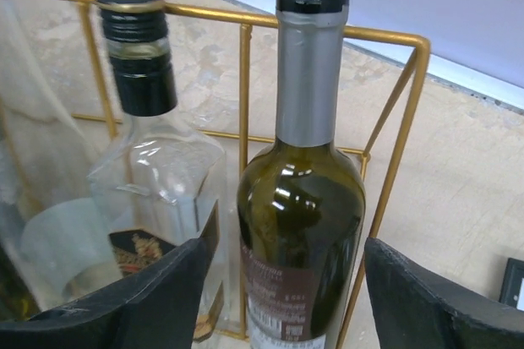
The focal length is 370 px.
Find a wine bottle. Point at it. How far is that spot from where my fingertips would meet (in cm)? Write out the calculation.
Where the fingertips would meet: pixel (282, 267), depth ~ 14.8 cm
Wine bottle: pixel (302, 214), depth ~ 18.5 cm
Forward = object depth - fingertip depth = 18.5 - 14.8 = 3.7 cm
Right of the fingertips ~ 1.0 cm
Down from the fingertips ~ -2.0 cm
Straight-line distance = sqrt(forward**2 + right**2 + down**2) = sqrt(3.7**2 + 1.0**2 + (-2.0)**2) = 4.3 cm
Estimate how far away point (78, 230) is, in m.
0.24
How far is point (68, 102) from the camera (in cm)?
40.1
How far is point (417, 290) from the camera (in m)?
0.09
